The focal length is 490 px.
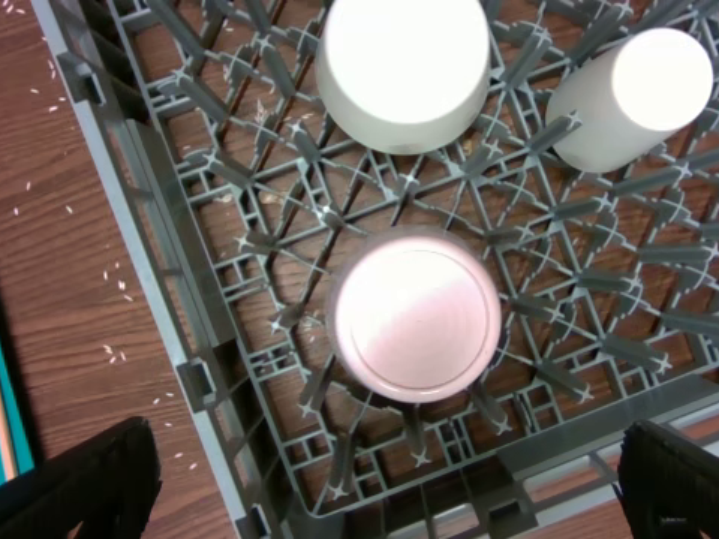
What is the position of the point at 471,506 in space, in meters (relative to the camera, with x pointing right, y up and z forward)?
(0.073, -0.155, 0.313)

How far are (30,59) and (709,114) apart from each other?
1.707 feet

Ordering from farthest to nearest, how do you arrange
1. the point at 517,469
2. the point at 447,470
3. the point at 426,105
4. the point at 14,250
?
the point at 14,250
the point at 447,470
the point at 517,469
the point at 426,105

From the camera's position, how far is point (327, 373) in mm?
348

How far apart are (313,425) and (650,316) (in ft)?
0.900

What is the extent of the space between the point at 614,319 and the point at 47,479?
0.373 m

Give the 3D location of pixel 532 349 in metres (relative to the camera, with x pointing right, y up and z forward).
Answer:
(0.131, -0.061, 0.361)

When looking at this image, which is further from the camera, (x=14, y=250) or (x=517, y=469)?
(x=14, y=250)

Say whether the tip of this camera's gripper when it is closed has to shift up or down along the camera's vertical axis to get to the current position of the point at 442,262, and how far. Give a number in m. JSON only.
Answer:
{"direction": "up", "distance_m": 0.038}

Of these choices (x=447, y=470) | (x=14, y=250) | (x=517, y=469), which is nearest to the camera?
(x=517, y=469)

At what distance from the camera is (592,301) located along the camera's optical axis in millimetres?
362

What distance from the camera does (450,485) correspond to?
13.68 inches

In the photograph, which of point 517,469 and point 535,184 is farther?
point 535,184

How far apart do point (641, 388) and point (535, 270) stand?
126 millimetres

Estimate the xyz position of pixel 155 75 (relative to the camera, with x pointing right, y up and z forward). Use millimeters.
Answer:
(-154, 147, 375)

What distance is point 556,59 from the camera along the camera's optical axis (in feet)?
1.157

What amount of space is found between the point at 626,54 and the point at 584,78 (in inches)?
1.37

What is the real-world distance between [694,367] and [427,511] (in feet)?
0.765

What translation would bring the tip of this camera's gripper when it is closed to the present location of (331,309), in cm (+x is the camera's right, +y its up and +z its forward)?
(-2.1, 1.0, 20.2)

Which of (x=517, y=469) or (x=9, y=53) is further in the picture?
(x=9, y=53)

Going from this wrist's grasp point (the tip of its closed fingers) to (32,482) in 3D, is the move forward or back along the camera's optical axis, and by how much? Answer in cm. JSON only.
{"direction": "back", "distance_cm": 2.6}

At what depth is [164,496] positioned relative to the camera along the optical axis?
38.8 centimetres

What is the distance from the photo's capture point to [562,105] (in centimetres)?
30.8

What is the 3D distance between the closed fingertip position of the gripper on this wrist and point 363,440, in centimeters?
30.0

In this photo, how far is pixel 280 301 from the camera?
375 mm

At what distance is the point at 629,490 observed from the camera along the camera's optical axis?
89 millimetres

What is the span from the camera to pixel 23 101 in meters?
0.386
